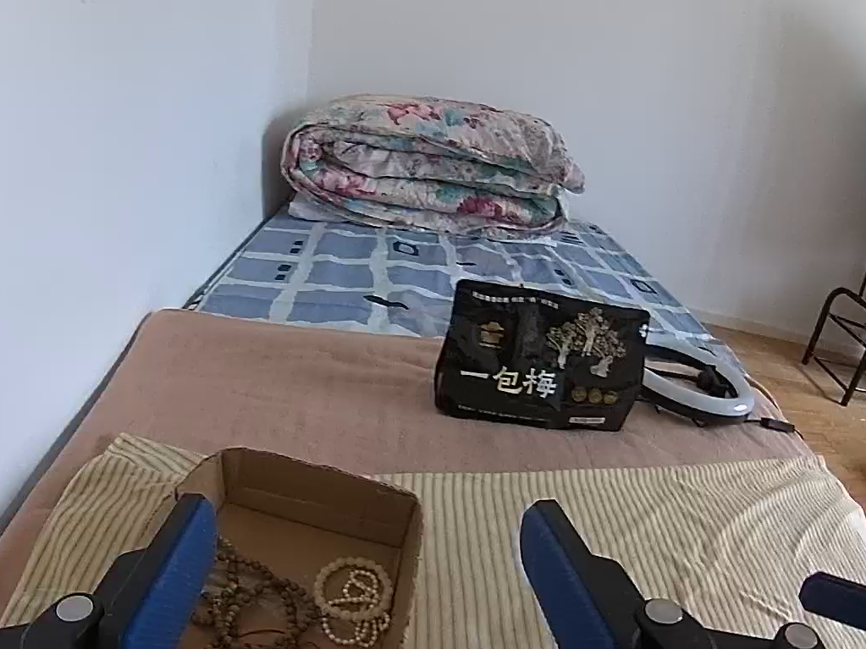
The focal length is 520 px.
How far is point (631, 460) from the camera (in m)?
0.53
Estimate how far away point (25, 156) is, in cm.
35.9
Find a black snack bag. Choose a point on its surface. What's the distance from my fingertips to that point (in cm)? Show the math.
Where the fingertips would meet: pixel (363, 506), depth: about 13.1 cm
Black snack bag: pixel (528, 357), depth: about 55.1 cm
Ahead = object depth - fingertip depth = 55.1 - 13.1 = 42.0 cm
Right of the fingertips: about 18.0 cm
Down from the fingertips: about -4.8 cm
Distance = sqrt(ahead^2 + right^2 + down^2) = sqrt(42.0^2 + 18.0^2 + (-4.8)^2) = 45.9 cm
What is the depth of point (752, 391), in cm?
69.3
